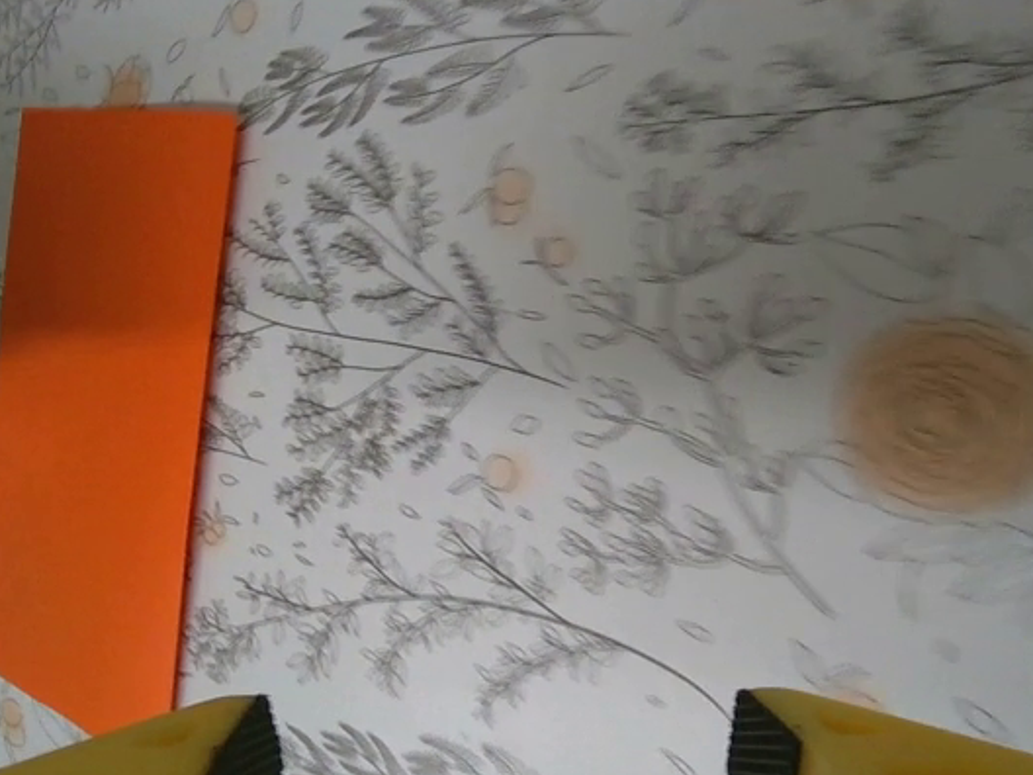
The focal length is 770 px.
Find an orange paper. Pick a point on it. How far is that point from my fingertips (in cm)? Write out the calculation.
Where the fingertips would meet: pixel (506, 726), depth ~ 9.3 cm
Orange paper: pixel (120, 190), depth ~ 23.5 cm
Forward = object depth - fingertip depth = 23.5 - 9.3 = 14.2 cm
Right of the fingertips ~ -11.8 cm
Down from the fingertips ~ -11.1 cm
Total distance = sqrt(forward**2 + right**2 + down**2) = sqrt(14.2**2 + (-11.8)**2 + (-11.1)**2) = 21.5 cm
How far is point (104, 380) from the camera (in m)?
0.241
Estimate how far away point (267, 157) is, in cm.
21.3
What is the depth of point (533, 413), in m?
0.186
